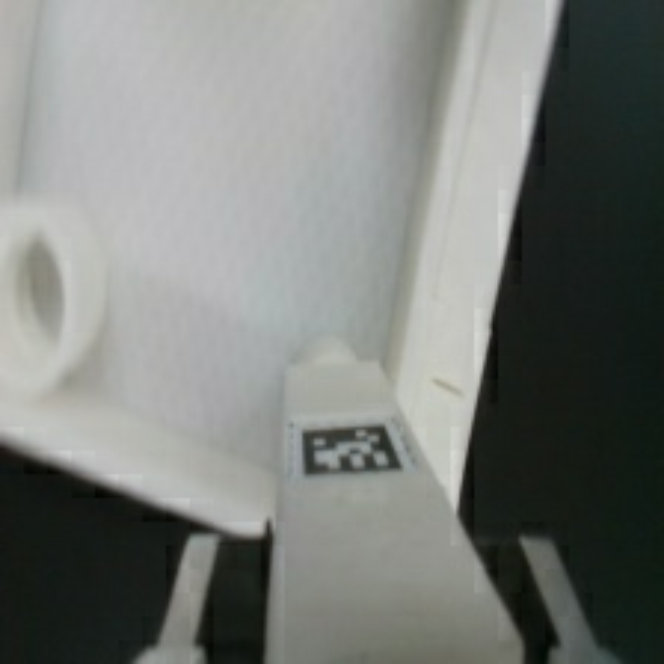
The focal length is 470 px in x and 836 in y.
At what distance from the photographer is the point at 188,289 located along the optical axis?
17.8 centimetres

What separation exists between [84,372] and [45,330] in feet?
0.050

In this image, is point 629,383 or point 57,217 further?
point 629,383

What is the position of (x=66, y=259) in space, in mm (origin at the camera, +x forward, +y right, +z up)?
(158, -91, 13)

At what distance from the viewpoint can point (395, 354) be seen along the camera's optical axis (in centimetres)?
16.9

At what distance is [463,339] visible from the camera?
0.162 meters

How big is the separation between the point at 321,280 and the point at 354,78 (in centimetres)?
4.4

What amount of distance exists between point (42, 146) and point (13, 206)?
17 millimetres

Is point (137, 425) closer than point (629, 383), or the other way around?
point (137, 425)

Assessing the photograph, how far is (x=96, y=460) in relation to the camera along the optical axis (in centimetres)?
16.3

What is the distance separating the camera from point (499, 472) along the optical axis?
0.646 ft

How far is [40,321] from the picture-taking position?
16.9 cm

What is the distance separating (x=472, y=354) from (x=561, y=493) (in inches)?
2.80

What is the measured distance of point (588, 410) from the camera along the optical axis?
0.198 meters

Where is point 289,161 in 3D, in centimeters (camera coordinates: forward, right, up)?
(17.6, -1.8, 3.5)

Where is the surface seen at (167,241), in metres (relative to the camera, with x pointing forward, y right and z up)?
(0.176, -0.063, 0.018)

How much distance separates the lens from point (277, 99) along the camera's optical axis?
6.82 inches

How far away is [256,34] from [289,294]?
2.16 inches

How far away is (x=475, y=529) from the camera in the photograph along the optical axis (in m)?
0.199

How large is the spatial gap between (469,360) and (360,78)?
71 mm
